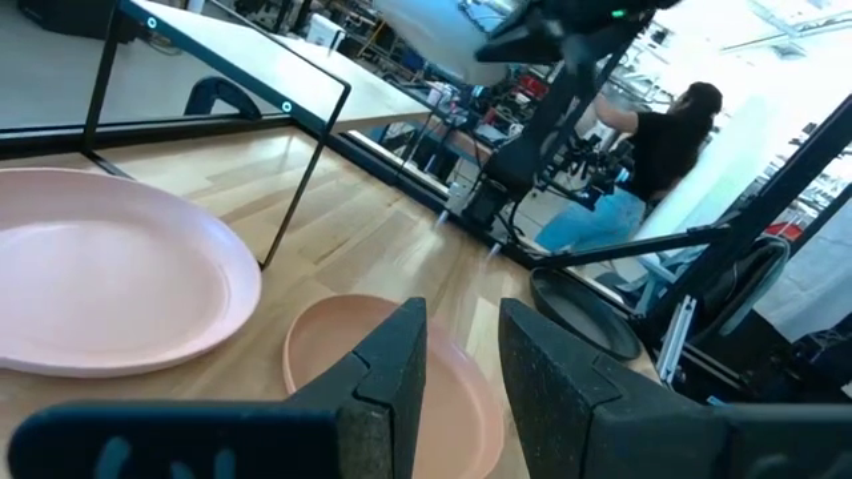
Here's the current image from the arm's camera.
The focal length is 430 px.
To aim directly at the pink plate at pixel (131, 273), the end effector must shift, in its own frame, down.
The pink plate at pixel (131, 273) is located 30.3 centimetres from the end effector's fingertips.
